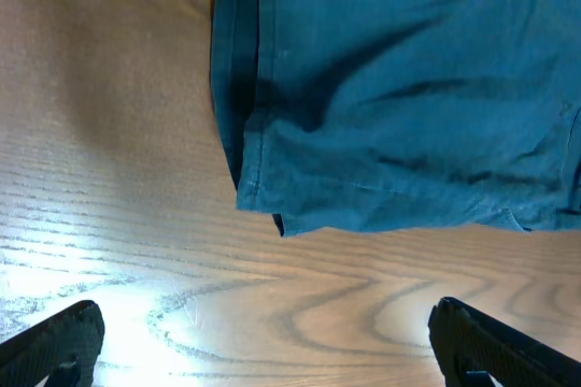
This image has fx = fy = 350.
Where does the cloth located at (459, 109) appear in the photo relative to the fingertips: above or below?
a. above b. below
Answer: a
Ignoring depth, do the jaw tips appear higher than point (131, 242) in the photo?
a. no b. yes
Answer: a
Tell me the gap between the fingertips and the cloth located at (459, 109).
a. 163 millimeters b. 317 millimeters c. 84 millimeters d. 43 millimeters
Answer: b
